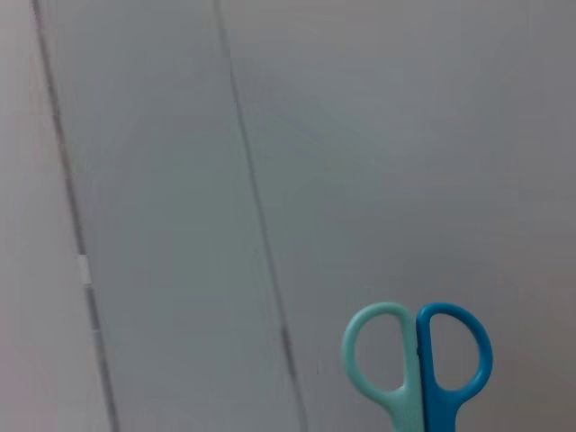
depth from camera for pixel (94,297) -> 75.4 cm
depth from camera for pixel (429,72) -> 37.9 cm
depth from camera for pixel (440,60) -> 37.2 cm
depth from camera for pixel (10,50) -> 77.0 cm
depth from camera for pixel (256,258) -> 53.8 cm
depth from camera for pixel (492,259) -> 36.4 cm
